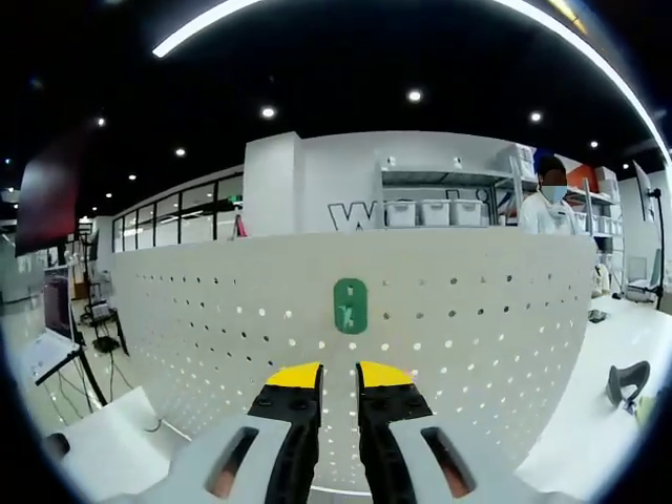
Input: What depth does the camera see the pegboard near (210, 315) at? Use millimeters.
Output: 194 mm.
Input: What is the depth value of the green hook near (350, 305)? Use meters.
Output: 0.165 m.
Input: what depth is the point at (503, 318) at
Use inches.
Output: 5.6 in.
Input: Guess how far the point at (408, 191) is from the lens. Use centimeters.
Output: 240.1 cm.
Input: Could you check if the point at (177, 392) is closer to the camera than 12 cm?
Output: No.
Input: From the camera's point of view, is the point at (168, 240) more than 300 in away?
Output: No.
